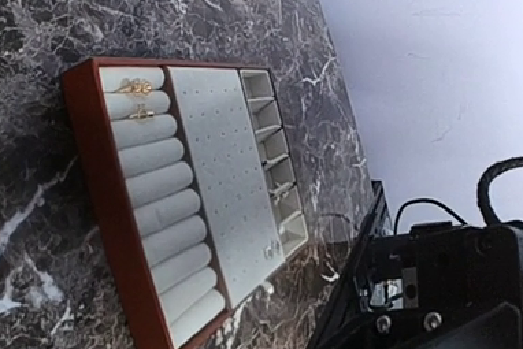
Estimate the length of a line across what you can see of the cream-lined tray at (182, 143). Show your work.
Real size: about 15.3 cm
Opposite edges: (161, 62), (227, 316)
Size in pixels = sqrt((227 - 161)^2 + (316 - 62)^2) = 262 px
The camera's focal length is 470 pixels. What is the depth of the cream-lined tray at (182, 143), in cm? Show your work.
Depth = focal length * real size / size in pixels = 470 * 15.3 / 262 = 27.4 cm
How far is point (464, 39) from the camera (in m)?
0.640
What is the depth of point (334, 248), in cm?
53.6
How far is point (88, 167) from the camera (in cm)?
22.0
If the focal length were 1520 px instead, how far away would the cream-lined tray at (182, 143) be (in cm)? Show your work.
Depth = focal length * real size / size in pixels = 1520 * 15.3 / 262 = 88.8 cm
